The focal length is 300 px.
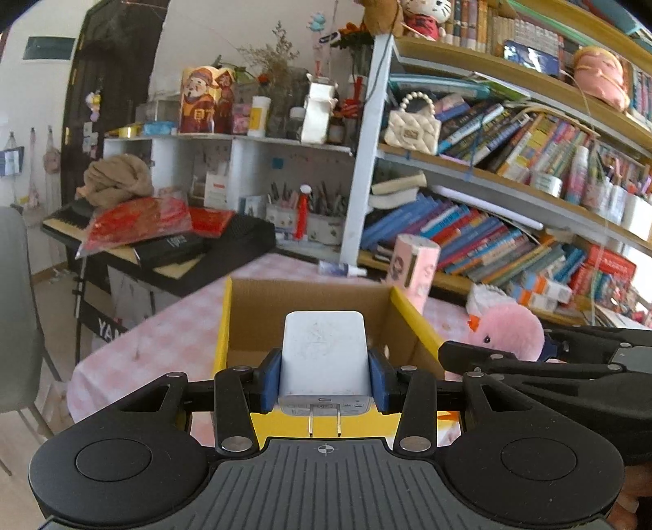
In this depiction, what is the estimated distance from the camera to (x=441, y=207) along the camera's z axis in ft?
2.353

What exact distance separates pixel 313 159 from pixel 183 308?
0.709m

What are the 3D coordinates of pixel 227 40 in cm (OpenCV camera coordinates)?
(-40.0, -96.1, 88.2)

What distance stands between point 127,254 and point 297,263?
43.1 centimetres

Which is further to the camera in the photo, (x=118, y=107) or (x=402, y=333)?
(x=118, y=107)

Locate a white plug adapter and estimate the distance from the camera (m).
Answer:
(324, 355), 0.135 m

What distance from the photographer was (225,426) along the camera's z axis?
66mm

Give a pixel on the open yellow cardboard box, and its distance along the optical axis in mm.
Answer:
(223,326), 278 mm

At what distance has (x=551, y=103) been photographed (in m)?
0.517

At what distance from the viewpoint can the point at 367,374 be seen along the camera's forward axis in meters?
0.128

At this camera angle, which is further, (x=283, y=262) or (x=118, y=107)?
(x=118, y=107)

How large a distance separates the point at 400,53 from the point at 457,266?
590 mm

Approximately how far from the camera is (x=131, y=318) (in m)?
1.181

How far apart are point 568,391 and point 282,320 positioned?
36.2 centimetres

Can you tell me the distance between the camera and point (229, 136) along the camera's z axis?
0.804 meters

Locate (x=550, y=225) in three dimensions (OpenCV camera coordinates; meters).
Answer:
(0.642, -0.162, 0.695)

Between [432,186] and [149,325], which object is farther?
[432,186]

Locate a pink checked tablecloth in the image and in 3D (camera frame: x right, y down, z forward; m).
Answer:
(163, 330), at (-0.257, 0.077, 0.421)

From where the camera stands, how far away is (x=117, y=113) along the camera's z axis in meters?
1.194

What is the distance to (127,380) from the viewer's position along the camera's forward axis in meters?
0.313
